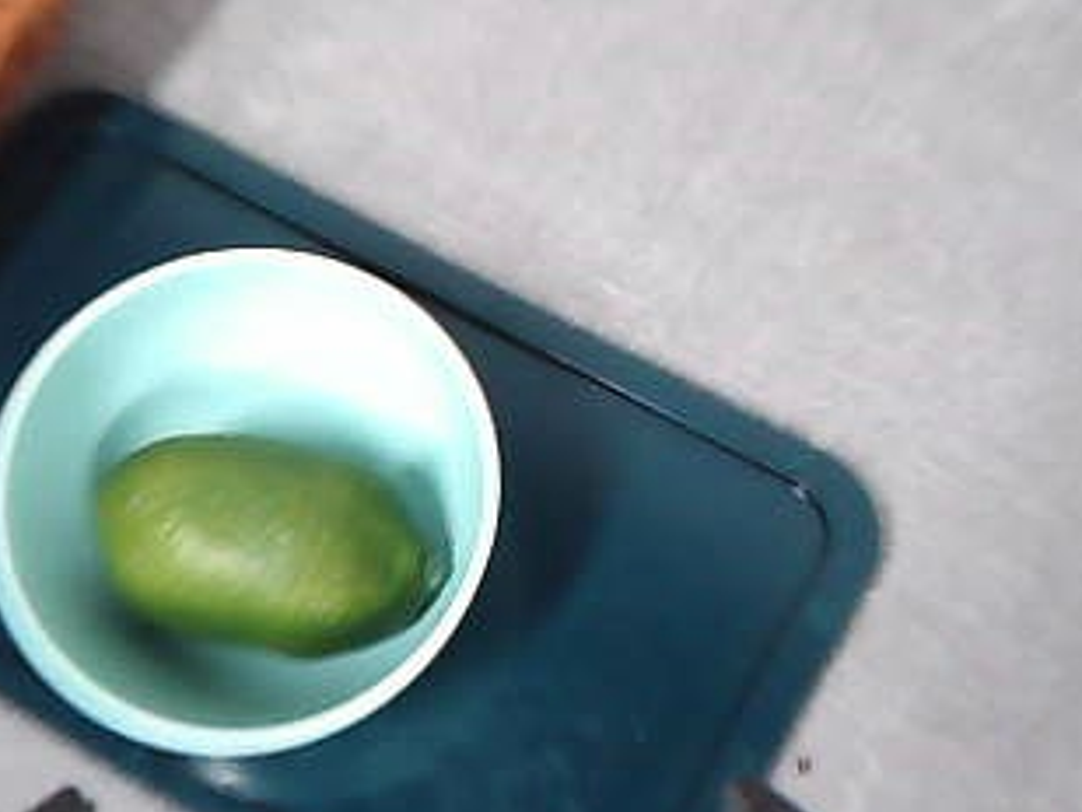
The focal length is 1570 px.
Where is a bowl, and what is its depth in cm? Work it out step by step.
Location: (264, 341)
Edge pixels: (51, 688), (425, 314)
Span in the image = √((425 - 51)² + (688 - 314)²) = 529 px
Real span ≈ 12.2 cm
Depth = focal length · real span / span in the image = 1570 · 12.2 / 529 = 36.2 cm
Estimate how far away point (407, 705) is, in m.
0.403
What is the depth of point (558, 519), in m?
0.412
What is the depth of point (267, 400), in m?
0.413
